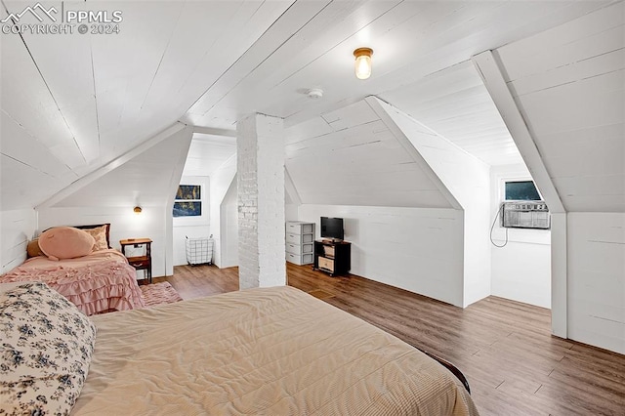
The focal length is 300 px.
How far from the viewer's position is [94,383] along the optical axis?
3.56 ft

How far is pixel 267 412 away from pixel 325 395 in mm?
204

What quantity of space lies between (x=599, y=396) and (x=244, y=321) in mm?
2491

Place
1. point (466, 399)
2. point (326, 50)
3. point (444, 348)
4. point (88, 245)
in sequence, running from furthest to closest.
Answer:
point (88, 245)
point (444, 348)
point (326, 50)
point (466, 399)

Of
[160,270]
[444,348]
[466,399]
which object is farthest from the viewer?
[160,270]

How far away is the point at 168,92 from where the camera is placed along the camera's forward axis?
64.8 inches

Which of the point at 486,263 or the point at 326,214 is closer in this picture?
the point at 486,263

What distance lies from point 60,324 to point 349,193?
417 cm

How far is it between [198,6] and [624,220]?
361cm

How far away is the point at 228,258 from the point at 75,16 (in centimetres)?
544

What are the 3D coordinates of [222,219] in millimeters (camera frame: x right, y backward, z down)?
(-1714, -5734, 213)

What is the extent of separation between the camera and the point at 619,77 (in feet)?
5.80

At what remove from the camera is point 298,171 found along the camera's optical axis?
5348 millimetres

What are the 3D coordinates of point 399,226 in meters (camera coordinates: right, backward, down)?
(1.31, -4.52, 0.27)

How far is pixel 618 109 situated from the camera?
1.93 m

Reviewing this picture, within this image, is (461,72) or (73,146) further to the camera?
(461,72)

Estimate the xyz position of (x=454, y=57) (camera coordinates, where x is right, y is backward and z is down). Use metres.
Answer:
(0.92, -1.96, -0.98)

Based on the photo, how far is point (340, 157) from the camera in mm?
4176

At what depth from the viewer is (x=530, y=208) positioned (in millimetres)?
3879

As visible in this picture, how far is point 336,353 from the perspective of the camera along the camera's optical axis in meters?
1.29

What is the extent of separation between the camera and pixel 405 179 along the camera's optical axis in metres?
3.82

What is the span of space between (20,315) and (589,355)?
152 inches
